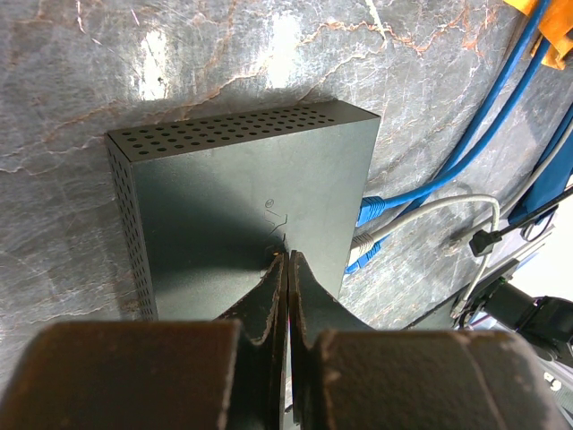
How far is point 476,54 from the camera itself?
0.212 metres

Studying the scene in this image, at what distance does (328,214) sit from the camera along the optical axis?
0.154 meters

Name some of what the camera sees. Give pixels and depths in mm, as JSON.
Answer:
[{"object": "grey plug", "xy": [361, 240], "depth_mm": 209}]

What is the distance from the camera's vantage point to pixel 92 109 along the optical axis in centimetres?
10.0

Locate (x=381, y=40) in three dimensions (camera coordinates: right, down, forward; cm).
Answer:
(4.1, -7.9, 15.7)

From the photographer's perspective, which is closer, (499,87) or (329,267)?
(329,267)

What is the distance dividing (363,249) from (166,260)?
13.0 centimetres

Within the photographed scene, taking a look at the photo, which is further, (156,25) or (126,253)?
(126,253)

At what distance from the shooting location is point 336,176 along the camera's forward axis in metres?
0.144

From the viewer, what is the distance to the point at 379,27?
152 millimetres

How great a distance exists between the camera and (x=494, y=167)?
1.087 ft

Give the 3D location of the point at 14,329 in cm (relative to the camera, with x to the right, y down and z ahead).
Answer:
(-9.4, 3.8, 11.8)

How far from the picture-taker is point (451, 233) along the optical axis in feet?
1.139

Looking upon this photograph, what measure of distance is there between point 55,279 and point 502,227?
19.13 inches

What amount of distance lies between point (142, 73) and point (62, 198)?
0.149 feet

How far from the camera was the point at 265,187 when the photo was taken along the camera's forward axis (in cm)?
12.3

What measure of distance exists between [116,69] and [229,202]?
0.050m

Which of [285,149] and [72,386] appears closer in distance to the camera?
[72,386]
